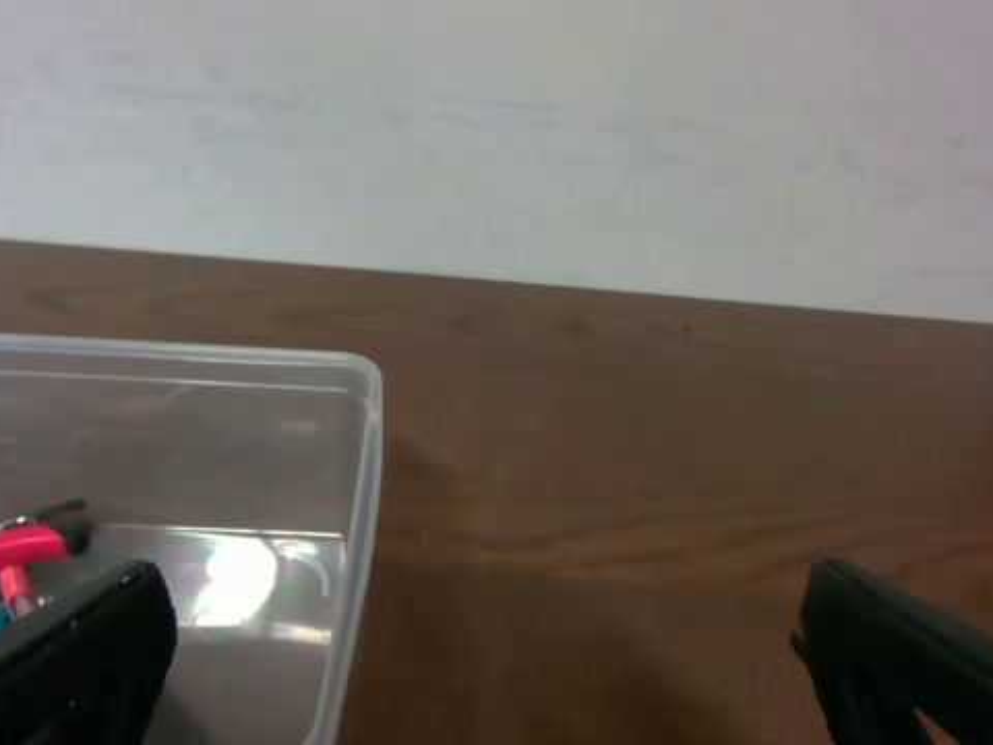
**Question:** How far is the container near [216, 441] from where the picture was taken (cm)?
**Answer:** 29.8 cm.

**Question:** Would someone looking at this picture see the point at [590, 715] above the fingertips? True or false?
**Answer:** False.

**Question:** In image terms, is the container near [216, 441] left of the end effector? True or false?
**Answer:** True.

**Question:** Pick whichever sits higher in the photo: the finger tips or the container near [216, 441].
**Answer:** The container near [216, 441].

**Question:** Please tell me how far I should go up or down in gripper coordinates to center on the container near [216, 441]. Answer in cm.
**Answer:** Down by 8.2 cm.

